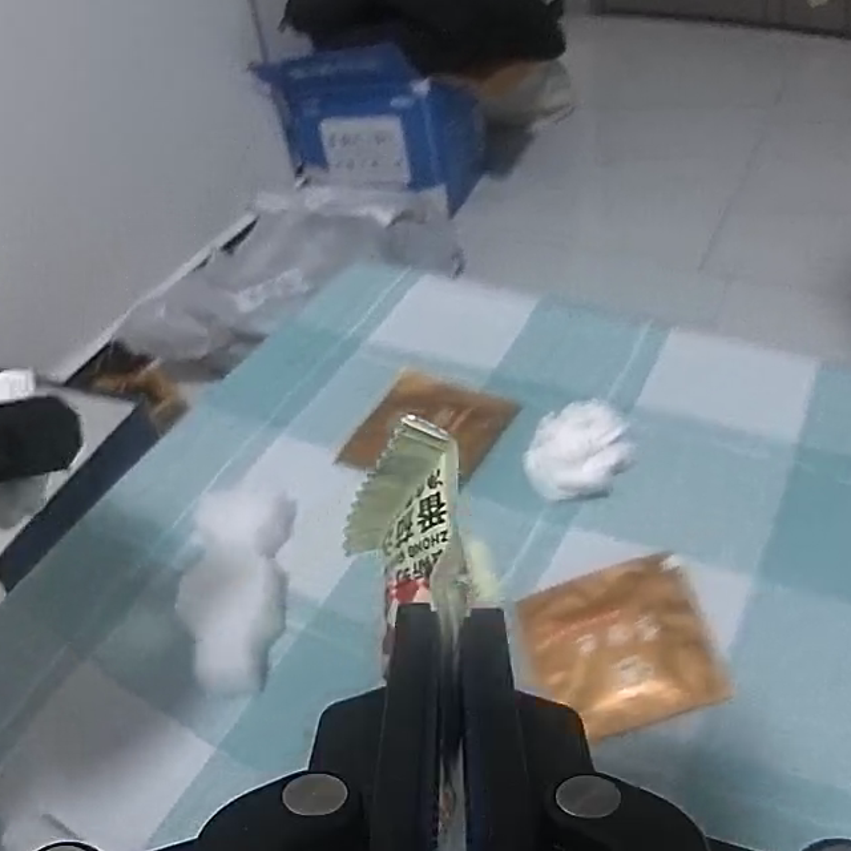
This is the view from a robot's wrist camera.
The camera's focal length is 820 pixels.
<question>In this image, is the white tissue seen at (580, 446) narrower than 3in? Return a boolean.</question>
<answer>true</answer>
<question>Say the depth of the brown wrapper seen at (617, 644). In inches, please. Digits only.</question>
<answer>11</answer>
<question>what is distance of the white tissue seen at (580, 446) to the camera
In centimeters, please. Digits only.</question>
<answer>32</answer>
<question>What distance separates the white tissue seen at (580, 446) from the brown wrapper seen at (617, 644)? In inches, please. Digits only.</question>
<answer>3</answer>
